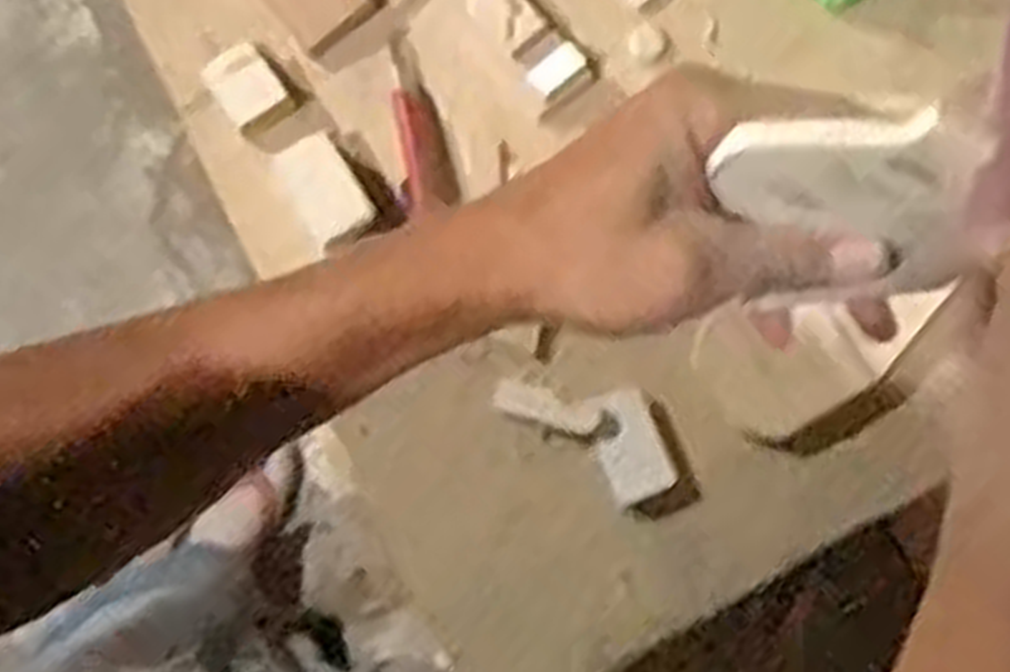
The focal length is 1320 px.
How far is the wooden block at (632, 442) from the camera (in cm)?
73.0
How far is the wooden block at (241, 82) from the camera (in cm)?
78.6
